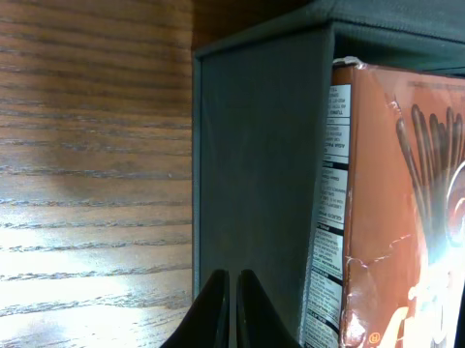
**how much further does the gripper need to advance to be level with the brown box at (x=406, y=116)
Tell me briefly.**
0.8 centimeters in the pointing direction.

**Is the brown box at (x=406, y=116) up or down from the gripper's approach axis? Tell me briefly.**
Shift up.

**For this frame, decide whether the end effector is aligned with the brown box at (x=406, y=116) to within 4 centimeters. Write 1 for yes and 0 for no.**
0

